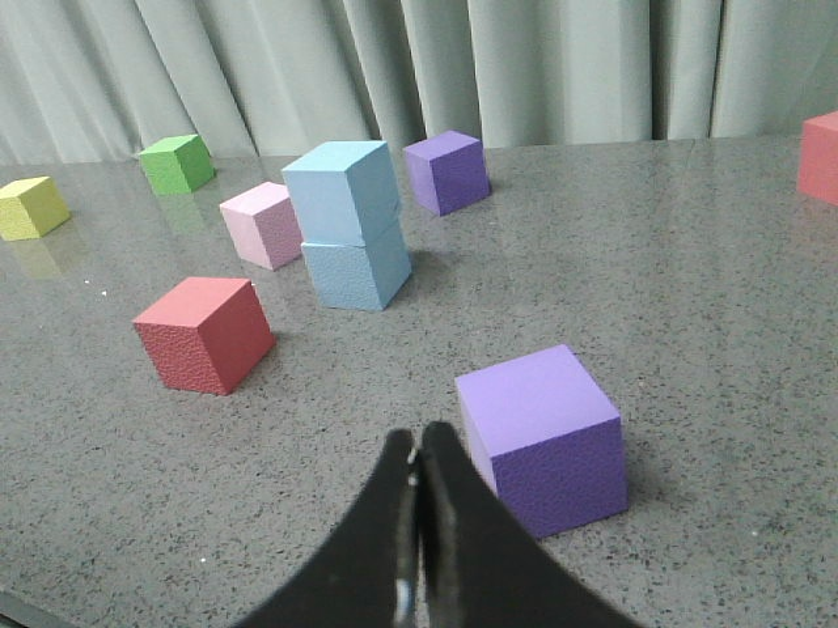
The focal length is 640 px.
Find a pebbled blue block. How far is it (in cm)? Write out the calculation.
Location: (342, 183)
Opposite edges: (293, 204), (396, 183)
Size in the image = √((396 − 293)² + (204 − 183)²) = 105 px
True size ≈ 8.2 cm
Distance from the camera = focal length × true size / size in the image = 640 × 8.2 / 105 = 50.0 cm
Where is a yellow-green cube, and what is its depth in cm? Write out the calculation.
Location: (33, 208)
Opposite edges: (29, 178), (36, 236)
Size in the image = √((36 − 29)² + (236 − 178)²) = 58 px
True size ≈ 7.7 cm
Distance from the camera = focal length × true size / size in the image = 640 × 7.7 / 58 = 85.0 cm
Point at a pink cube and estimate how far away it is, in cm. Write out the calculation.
Location: (259, 219)
Opposite edges: (249, 189), (279, 266)
Size in the image = √((279 − 249)² + (266 − 189)²) = 83 px
True size ≈ 8.4 cm
Distance from the camera = focal length × true size / size in the image = 640 × 8.4 / 83 = 64.8 cm
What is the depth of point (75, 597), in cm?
33.7
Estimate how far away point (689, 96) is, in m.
0.67
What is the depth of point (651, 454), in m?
0.34
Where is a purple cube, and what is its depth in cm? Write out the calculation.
Location: (542, 425)
Opposite edges: (519, 358), (574, 526)
Size in the image = √((574 − 519)² + (526 − 358)²) = 177 px
True size ≈ 8.3 cm
Distance from the camera = focal length × true size / size in the image = 640 × 8.3 / 177 = 30.0 cm
